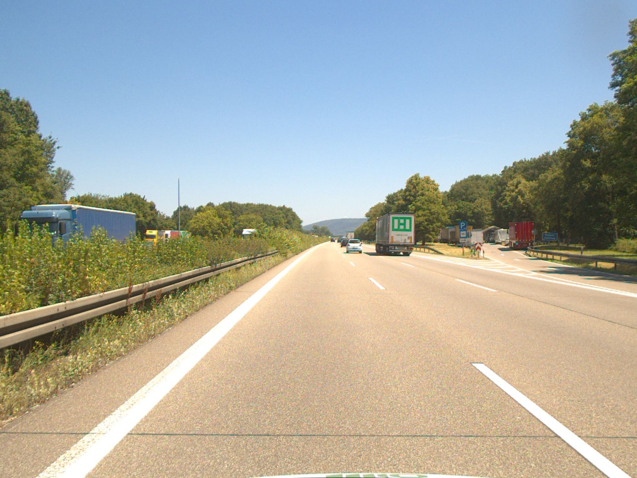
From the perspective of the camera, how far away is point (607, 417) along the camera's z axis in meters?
5.77

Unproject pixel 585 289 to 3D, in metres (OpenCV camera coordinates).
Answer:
(8.57, 1.55, 20.35)

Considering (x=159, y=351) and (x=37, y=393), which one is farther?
(x=159, y=351)

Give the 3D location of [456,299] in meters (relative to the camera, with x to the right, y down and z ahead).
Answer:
(3.58, 1.50, 16.64)

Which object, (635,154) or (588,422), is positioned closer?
(588,422)

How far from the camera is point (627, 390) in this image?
6.64 metres

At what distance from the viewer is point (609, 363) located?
26.8 ft

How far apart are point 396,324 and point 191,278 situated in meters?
5.97

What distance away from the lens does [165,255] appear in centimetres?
1633

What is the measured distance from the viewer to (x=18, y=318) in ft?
21.5

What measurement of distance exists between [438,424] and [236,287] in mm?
14127

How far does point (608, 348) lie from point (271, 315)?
20.8 feet

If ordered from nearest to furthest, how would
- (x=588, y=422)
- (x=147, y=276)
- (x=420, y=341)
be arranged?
(x=588, y=422)
(x=420, y=341)
(x=147, y=276)

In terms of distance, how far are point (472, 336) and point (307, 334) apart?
2676mm

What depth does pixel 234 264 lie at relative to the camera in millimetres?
23469

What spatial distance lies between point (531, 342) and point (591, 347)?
2.82 feet

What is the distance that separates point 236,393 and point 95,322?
3.58 metres

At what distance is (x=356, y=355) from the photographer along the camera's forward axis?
8.44m

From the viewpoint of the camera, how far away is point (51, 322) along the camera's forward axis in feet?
24.6

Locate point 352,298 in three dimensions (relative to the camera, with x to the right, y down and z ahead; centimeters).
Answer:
(88, 147, 1650)

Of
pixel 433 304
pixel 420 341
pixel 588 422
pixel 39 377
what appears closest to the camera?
pixel 588 422

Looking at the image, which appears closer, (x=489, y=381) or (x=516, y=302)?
(x=489, y=381)

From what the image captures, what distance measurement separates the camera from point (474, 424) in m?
5.38
